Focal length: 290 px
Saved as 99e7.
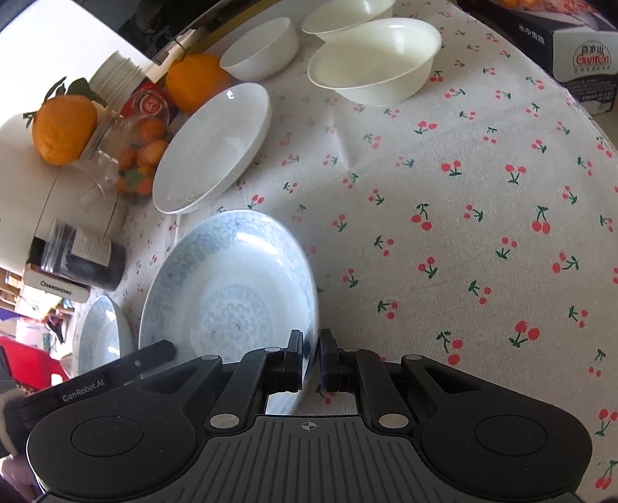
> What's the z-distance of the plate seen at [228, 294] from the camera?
191 millimetres
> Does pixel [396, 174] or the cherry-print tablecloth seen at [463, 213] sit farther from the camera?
Pixel [396, 174]
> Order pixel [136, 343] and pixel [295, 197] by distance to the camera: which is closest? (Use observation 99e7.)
Pixel [295, 197]
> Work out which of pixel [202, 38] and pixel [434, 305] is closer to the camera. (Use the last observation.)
Pixel [434, 305]
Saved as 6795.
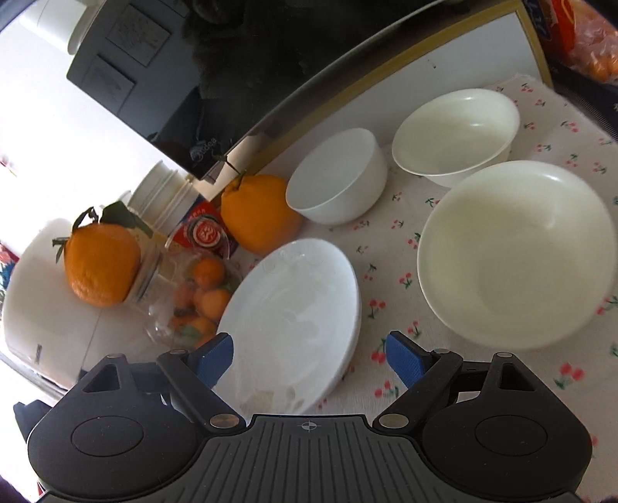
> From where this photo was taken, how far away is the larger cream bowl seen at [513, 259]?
151 millimetres
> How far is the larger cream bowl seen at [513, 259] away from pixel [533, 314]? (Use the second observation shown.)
40 millimetres
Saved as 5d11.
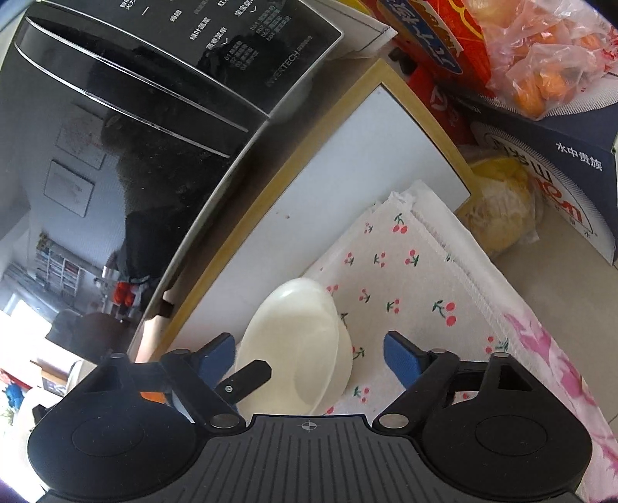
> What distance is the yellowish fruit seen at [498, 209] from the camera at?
351 millimetres
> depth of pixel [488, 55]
222 millimetres
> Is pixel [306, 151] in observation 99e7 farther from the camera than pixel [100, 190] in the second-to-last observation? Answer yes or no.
No
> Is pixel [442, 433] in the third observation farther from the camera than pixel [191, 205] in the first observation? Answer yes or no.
No
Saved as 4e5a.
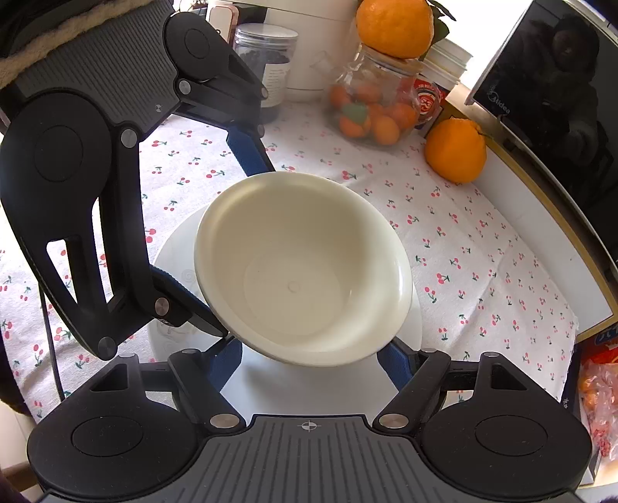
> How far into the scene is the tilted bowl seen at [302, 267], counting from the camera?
157 millimetres
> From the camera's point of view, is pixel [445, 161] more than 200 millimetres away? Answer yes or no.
Yes
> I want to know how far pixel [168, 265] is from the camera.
163 millimetres
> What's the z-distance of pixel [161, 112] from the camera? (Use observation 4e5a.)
88 millimetres
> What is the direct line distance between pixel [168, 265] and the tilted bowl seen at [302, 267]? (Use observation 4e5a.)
83 millimetres
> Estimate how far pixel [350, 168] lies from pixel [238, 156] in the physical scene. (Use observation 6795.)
168 millimetres
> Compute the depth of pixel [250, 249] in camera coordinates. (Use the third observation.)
278 millimetres
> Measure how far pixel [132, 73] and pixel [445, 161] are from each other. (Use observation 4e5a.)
379 millimetres
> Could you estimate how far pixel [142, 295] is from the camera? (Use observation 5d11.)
239 millimetres
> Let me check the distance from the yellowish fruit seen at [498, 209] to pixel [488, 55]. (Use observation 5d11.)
221 millimetres
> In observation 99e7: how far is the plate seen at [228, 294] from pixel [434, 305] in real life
131 millimetres
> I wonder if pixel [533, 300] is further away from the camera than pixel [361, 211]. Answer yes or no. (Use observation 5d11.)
Yes
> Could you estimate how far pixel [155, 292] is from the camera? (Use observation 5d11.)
240 millimetres
